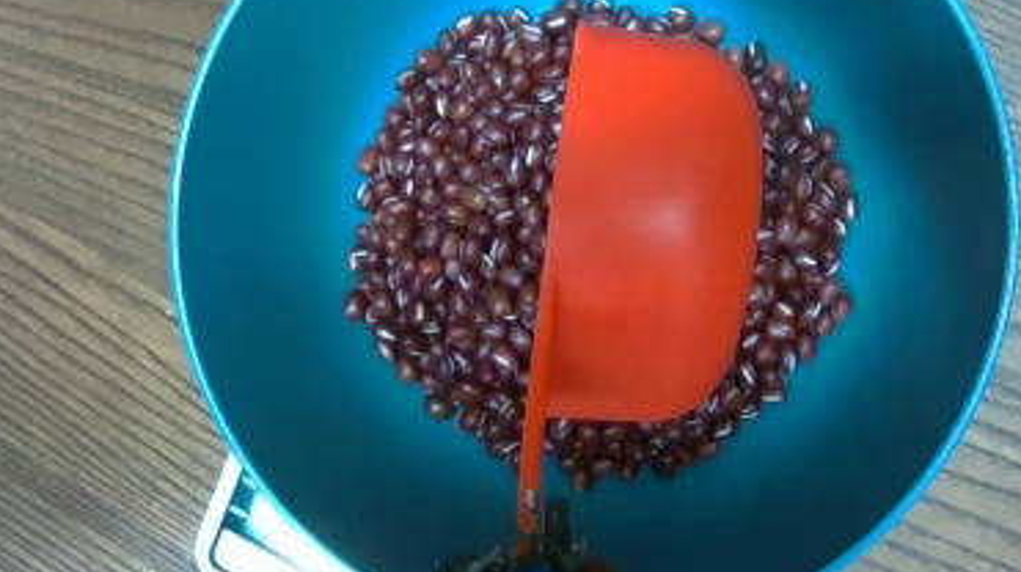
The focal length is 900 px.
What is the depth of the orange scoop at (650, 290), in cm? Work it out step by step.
Actual size ≈ 2.8 cm
Endpoints: (543, 278), (743, 301)
Apparent size = √((743 − 543)² + (301 − 278)²) = 201 px
Depth = focal length × actual size / apparent size = 900 × 2.8 / 201 = 12.5 cm
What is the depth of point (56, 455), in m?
0.298
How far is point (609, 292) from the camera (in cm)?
11.8
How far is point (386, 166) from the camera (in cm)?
23.1
